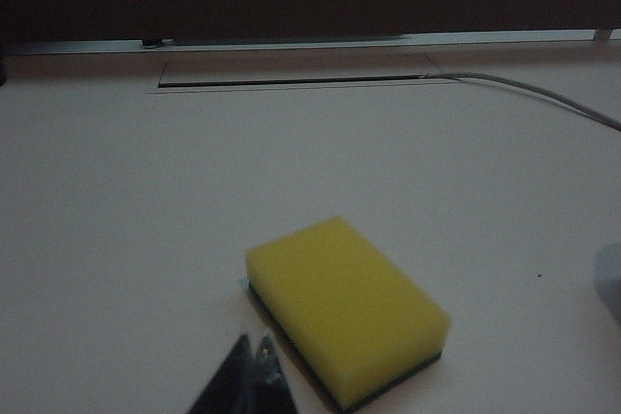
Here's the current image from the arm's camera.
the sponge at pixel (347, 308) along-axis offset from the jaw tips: 11.8 centimeters
